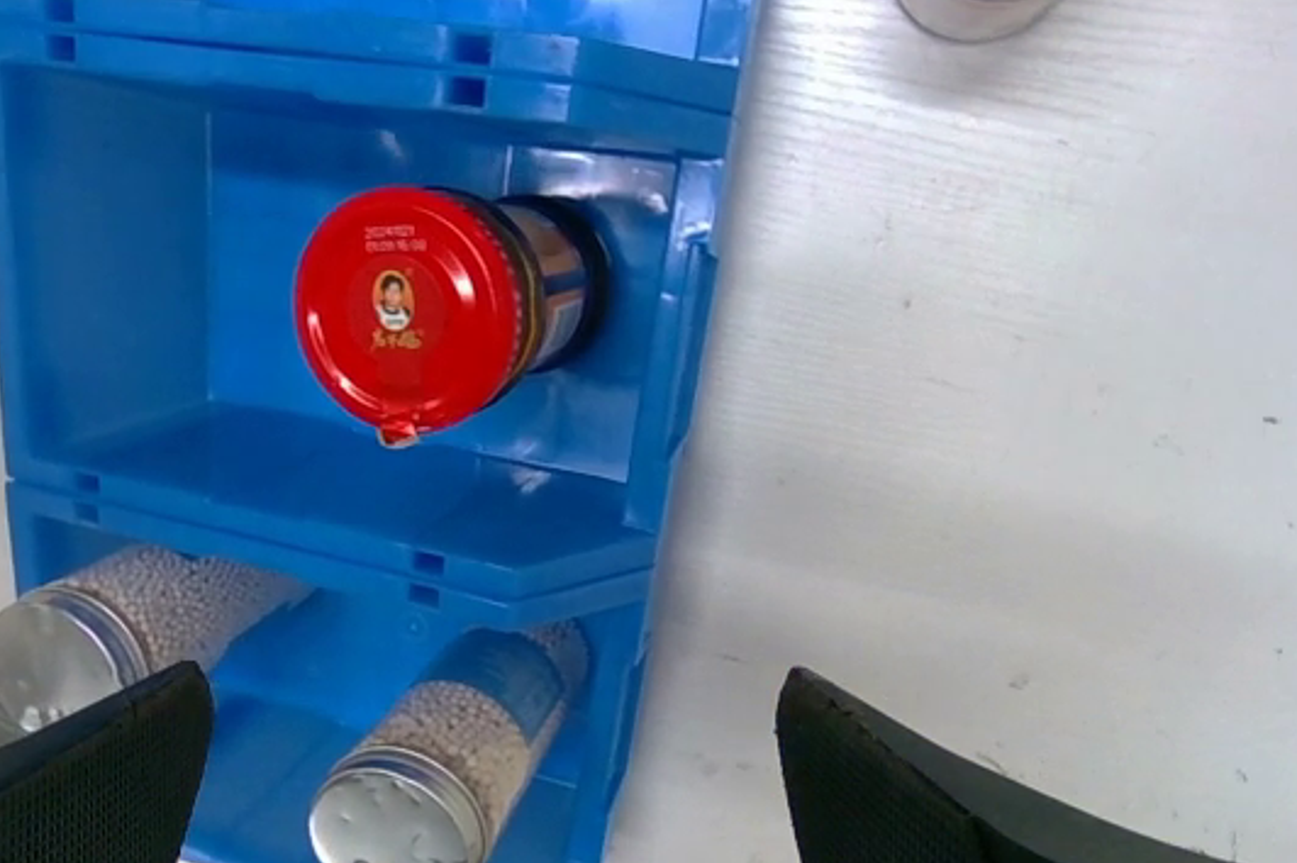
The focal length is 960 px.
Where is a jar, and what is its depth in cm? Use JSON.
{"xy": [410, 817], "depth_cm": 29.7}
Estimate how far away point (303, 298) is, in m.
0.264
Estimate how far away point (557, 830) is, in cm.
42.2
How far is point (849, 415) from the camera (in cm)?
36.4
